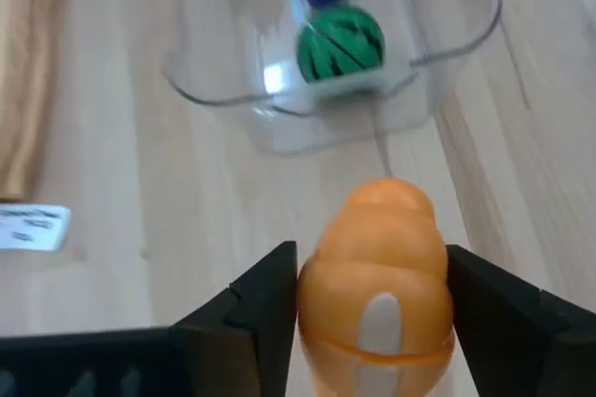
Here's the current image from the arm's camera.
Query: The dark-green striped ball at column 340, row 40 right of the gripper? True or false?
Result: False.
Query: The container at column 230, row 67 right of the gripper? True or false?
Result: False.
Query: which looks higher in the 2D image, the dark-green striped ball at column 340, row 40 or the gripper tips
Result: The dark-green striped ball at column 340, row 40.
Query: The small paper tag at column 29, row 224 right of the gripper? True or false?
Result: False.
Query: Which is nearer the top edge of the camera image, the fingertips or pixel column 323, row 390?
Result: The fingertips.
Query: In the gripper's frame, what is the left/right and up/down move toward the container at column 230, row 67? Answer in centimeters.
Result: 10.6 cm left, 5.9 cm up.
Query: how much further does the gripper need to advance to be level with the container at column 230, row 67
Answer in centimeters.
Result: Around 21.3 cm.
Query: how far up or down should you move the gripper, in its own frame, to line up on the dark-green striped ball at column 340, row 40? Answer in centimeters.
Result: 7.5 cm up.
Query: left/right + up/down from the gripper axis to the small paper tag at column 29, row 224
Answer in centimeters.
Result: 25.7 cm left, 5.5 cm down.
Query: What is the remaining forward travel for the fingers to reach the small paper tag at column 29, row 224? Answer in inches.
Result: Around 6.1 in.
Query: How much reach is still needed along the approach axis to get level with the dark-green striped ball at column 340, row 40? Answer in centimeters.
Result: Around 15.2 cm.
